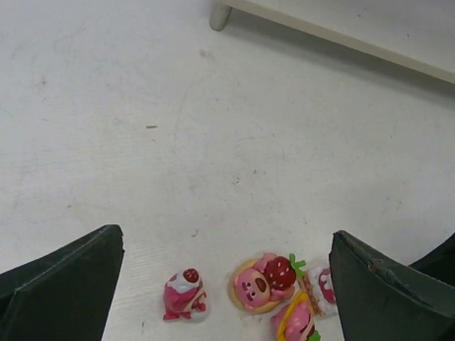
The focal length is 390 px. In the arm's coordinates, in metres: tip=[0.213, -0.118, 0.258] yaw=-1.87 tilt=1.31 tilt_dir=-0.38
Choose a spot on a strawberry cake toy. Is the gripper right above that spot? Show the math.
Strawberry cake toy: pixel (184, 292)
Spot straight below the gripper: (158, 310)
Offset right in the image ≈ 0.014 m
Offset up in the image ≈ 0.009 m
Image right, in the arm's axes = (cos(yaw), sin(yaw)) = (cos(-1.87), sin(-1.87)) = (-0.295, -0.956)
Image up, in the arm's axes = (-sin(yaw), cos(yaw)) = (0.956, -0.295)
Move = offset right × image right + offset up × image up = 0.014 × (-0.295, -0.956) + 0.009 × (0.956, -0.295) = (0.004, -0.016) m
Target = tip + move = (0.213, -0.118) + (0.004, -0.016) = (0.217, -0.134) m
Length of the move = √(0.004² + (-0.016)²) = 0.016 m
Lined up (within 0.02 m)? 0.016 < 0.02, so yes
